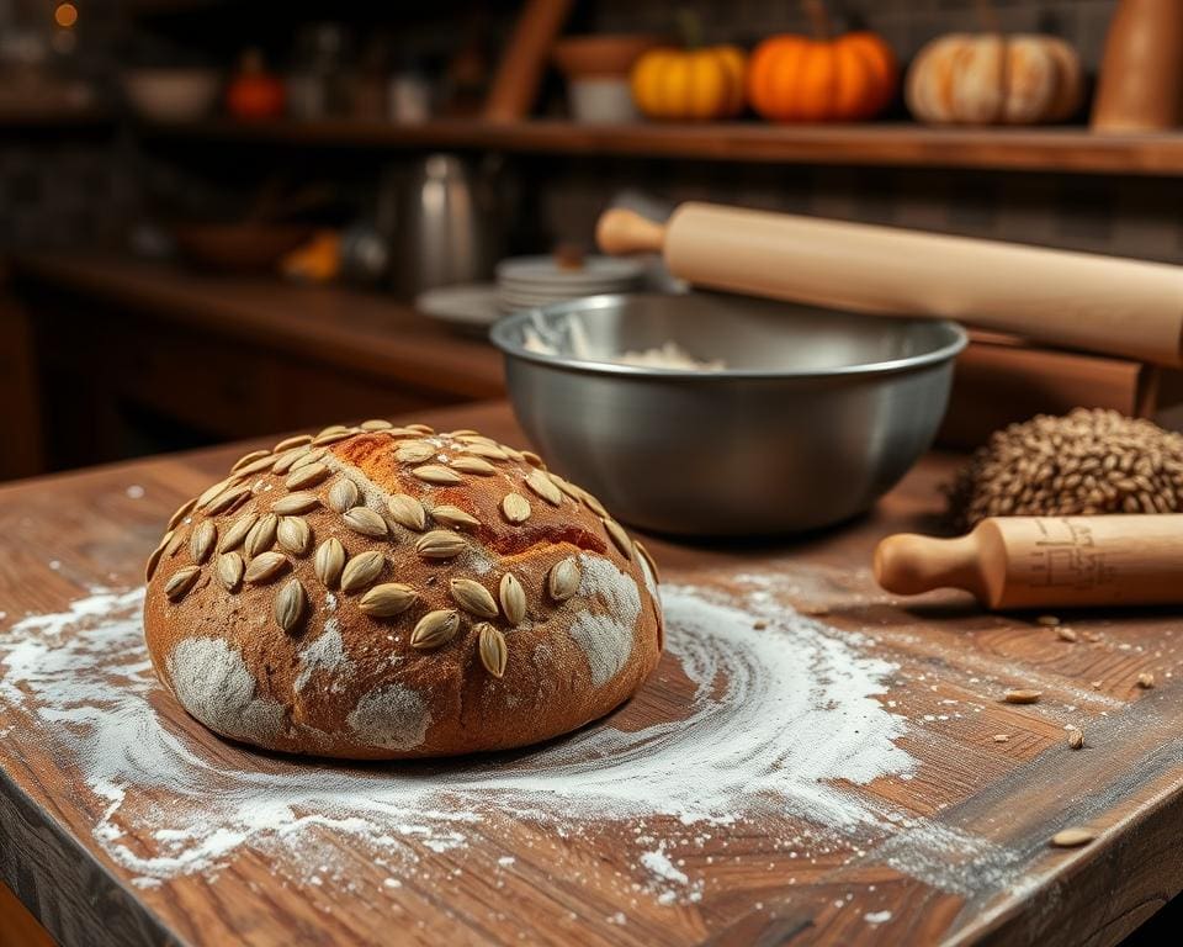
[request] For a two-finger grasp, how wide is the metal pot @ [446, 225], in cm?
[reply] 12.3
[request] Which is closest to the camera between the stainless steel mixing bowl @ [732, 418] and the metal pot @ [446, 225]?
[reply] stainless steel mixing bowl
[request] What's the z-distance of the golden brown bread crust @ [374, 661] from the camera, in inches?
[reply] 35.5
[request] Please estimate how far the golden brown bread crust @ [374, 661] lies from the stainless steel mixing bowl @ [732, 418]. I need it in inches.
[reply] 11.3
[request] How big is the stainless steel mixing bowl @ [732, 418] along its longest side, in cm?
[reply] 24.4
